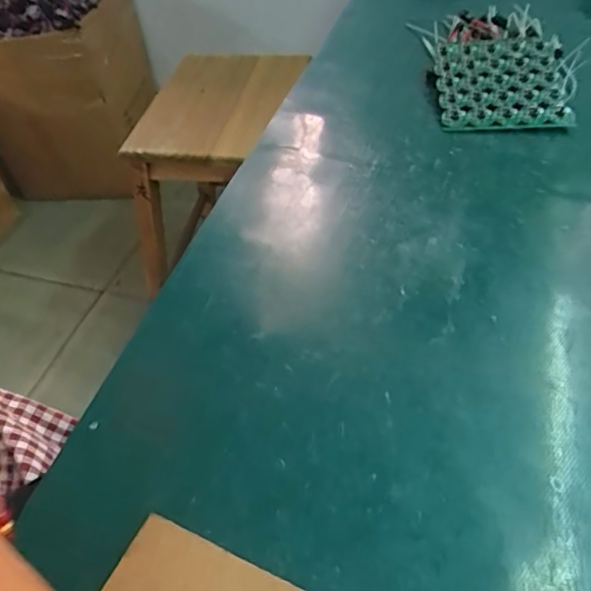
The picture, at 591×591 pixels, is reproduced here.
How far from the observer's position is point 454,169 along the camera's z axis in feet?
1.356

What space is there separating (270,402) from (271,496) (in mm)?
53

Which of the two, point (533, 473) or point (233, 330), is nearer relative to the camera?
point (533, 473)

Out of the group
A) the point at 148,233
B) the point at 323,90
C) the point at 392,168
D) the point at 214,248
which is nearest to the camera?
the point at 214,248

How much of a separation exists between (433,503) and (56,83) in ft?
4.513

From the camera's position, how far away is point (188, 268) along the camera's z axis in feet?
1.139

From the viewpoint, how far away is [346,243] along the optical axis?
14.27 inches

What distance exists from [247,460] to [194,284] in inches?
5.04

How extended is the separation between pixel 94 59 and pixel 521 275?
4.231ft

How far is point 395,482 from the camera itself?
0.250m

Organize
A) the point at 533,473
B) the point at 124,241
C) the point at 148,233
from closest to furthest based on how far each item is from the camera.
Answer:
the point at 533,473 < the point at 148,233 < the point at 124,241

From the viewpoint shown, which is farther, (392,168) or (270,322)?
(392,168)

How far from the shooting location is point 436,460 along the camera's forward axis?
0.257 metres

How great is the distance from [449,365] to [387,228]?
120mm

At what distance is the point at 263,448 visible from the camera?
10.40 inches

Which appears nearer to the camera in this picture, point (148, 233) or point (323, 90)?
point (323, 90)

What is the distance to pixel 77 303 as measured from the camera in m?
1.333

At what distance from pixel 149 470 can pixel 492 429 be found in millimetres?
174

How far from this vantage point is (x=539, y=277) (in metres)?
0.338

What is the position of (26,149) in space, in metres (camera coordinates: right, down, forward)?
(-0.753, -0.409, 1.466)

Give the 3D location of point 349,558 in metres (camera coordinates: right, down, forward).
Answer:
(0.024, 0.117, 0.229)

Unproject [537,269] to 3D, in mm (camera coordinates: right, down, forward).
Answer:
(158, -17, 343)

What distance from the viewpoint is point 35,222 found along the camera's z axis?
1525 millimetres
